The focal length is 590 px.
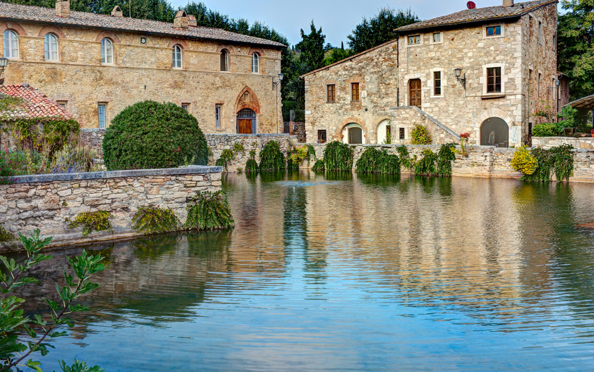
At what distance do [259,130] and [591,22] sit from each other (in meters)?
20.2

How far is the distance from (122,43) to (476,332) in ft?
91.7

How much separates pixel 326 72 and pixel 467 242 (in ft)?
81.3

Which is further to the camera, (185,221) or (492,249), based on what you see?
(185,221)

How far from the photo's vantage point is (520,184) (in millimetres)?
21625

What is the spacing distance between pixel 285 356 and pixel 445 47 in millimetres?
27285

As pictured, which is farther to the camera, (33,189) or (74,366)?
(33,189)

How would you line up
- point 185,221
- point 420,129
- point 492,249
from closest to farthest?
point 492,249 < point 185,221 < point 420,129

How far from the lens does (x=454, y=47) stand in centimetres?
2997

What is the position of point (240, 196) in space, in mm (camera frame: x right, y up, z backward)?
(-1801, -338, -18719)

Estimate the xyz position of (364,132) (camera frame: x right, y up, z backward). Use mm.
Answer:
(3890, 3112, -34031)

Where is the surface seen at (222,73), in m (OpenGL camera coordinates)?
(-4.29, 6.48, -34.06)

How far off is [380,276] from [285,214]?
6481 mm

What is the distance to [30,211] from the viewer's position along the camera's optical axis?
10.5m

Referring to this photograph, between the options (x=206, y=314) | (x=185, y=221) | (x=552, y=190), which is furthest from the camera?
(x=552, y=190)

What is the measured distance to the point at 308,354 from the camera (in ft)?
18.5

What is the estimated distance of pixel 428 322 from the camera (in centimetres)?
653

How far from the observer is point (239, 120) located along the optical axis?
35.3 m

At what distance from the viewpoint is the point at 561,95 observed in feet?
119

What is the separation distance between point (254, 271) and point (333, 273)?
3.99ft

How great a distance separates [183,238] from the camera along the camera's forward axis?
11766 mm

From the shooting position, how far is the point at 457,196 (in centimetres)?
1828
